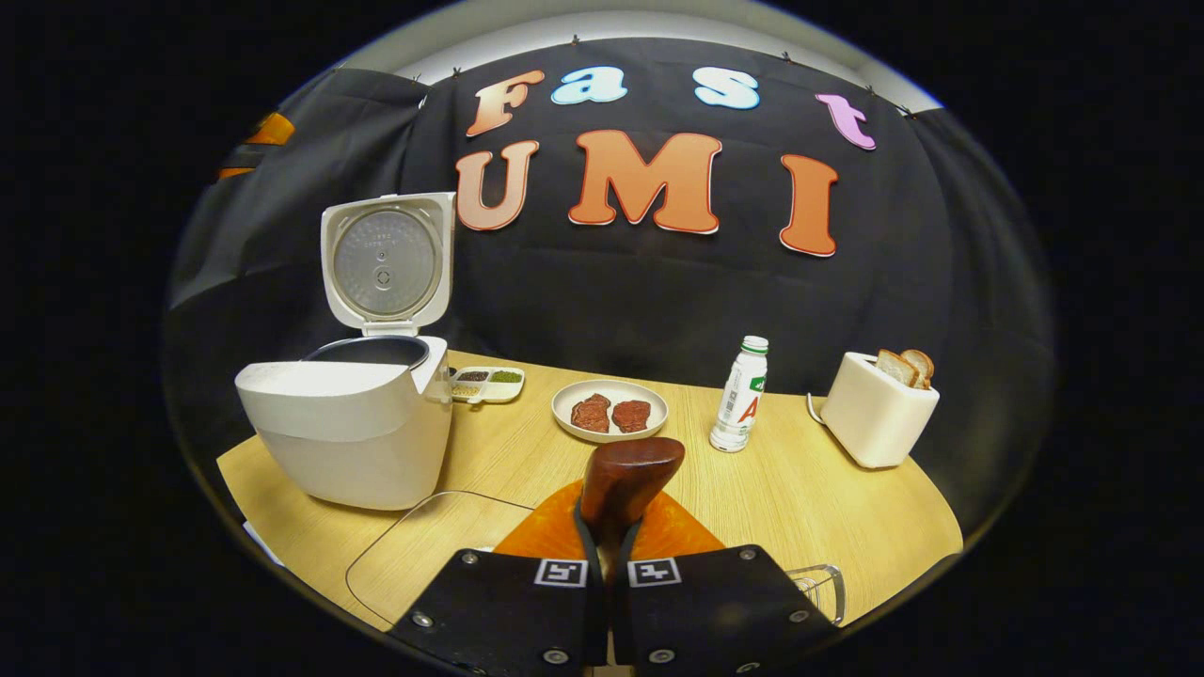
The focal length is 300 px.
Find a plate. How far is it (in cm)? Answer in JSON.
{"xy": [621, 391], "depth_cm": 59.9}
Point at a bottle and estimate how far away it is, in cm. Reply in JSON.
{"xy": [746, 379], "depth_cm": 37.7}
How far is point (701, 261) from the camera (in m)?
0.678
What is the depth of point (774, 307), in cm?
65.6
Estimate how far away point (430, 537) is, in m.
0.212
